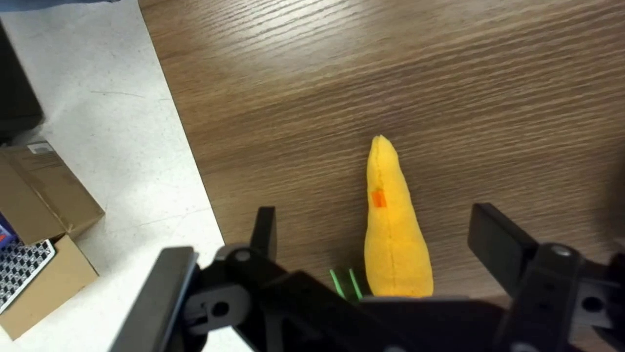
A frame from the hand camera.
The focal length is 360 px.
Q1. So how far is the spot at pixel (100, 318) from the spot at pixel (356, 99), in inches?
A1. About 53.4 inches.

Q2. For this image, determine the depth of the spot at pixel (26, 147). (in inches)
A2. I'd estimate 40.5 inches.

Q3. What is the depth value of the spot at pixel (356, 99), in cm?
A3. Close to 23.9 centimeters.

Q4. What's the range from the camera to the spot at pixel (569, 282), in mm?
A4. It's about 90 millimeters away.

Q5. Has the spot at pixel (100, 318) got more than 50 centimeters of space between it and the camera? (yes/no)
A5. Yes.

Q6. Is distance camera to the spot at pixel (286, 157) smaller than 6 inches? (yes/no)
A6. No.

